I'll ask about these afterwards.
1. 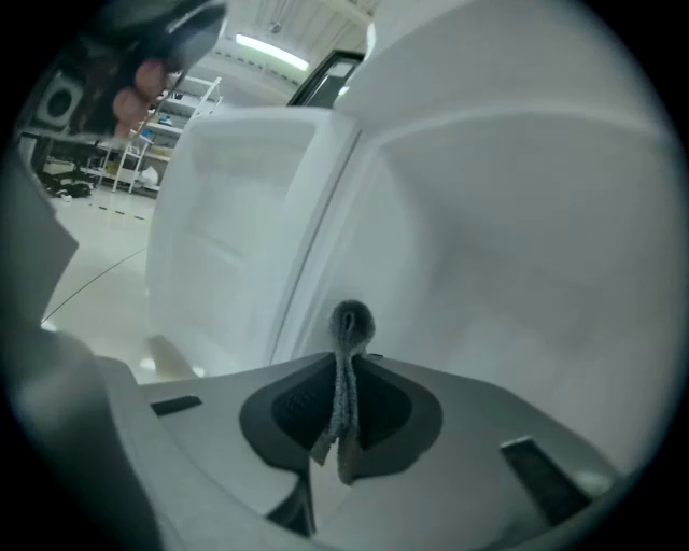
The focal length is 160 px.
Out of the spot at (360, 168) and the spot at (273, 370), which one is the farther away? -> spot at (360, 168)
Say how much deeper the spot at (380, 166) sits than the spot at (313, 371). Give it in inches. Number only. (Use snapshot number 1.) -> 1.1
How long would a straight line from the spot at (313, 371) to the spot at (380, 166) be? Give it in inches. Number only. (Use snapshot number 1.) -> 5.5
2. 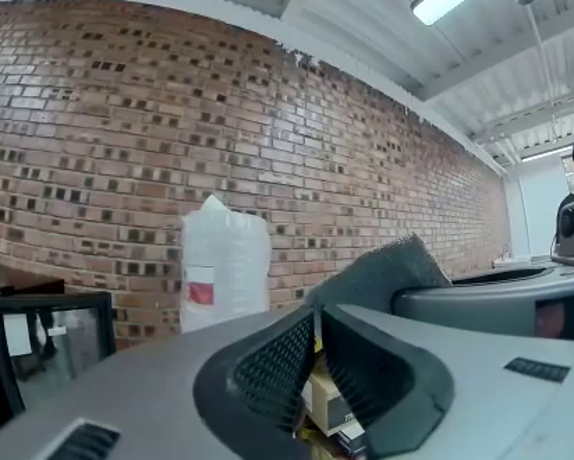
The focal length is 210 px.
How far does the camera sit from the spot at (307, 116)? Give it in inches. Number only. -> 40.1
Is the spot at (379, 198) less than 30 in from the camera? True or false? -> false
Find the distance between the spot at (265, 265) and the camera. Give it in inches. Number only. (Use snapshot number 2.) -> 23.5
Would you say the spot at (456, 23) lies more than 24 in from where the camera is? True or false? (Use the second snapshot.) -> true
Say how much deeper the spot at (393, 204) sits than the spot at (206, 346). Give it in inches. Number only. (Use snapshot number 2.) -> 47.2
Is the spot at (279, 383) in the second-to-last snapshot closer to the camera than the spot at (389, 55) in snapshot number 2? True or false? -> true
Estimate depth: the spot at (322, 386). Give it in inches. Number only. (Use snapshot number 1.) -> 3.1
